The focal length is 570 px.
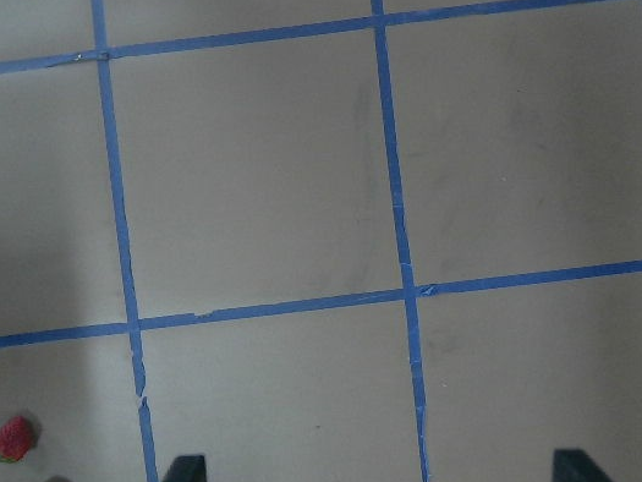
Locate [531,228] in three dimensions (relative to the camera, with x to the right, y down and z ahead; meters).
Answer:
(0.184, -0.011, 0.494)

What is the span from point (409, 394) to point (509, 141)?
0.783 ft

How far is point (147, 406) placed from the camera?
1.634 feet

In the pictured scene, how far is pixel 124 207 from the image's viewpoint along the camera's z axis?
500 millimetres

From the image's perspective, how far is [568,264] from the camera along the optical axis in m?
0.494

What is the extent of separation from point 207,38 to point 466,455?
1.411 feet

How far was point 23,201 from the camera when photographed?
0.501 m

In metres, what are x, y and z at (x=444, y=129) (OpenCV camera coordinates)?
(0.108, -0.097, 0.496)

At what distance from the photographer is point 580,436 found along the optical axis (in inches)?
19.40

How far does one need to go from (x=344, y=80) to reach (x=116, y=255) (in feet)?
0.819

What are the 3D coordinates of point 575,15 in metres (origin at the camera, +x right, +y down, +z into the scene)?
(0.221, -0.196, 0.494)

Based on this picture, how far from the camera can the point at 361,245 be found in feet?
1.630

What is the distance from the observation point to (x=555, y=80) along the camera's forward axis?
0.494 m

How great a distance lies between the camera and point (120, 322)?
0.499 m

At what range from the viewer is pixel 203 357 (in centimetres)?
49.8

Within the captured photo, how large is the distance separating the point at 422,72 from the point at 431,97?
0.022 m

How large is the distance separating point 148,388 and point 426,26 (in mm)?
398

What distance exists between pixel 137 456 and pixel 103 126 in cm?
29.1
